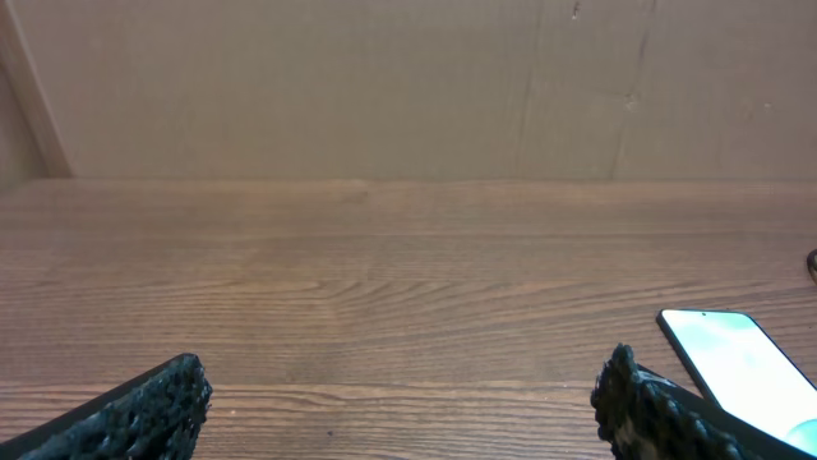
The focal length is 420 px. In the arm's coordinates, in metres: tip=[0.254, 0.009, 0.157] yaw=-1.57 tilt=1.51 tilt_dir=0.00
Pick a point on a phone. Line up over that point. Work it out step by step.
Phone: pixel (747, 377)
Going straight down, the gripper lands: below the picture
Error right in the picture ≈ 0.247 m
Error up in the picture ≈ 0.139 m
Picture right, in the arm's axes = (cos(yaw), sin(yaw)) = (cos(-1.57), sin(-1.57)) = (0.001, -1.000)
Picture up, in the arm's axes = (-sin(yaw), cos(yaw)) = (1.000, 0.001)
Move = error right · picture right + error up · picture up = 0.247 · (0.001, -1.000) + 0.139 · (1.000, 0.001) = (0.139, -0.247) m
Target = tip + move = (0.254, 0.009) + (0.139, -0.247) = (0.393, -0.238) m
Length of the move = √(0.139² + (-0.247)²) = 0.283 m
Lined up before moving (within 0.02 m)? 0.283 ≥ 0.02, so no
